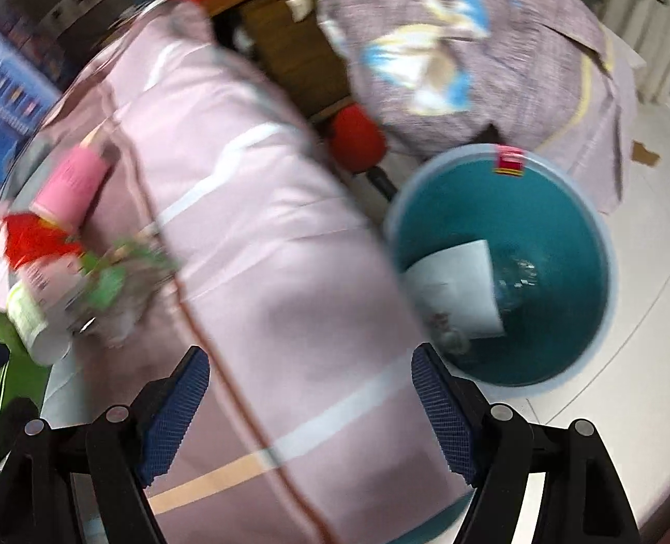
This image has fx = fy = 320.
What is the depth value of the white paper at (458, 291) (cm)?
That's 38.4 cm.
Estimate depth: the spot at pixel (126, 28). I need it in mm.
It's roughly 419 mm from the lens.
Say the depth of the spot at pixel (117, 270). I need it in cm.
Around 19.3 cm.
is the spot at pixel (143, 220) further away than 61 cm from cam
no
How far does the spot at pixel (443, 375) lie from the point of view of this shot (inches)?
It's 3.7 in away.
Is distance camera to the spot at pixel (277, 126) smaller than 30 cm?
yes
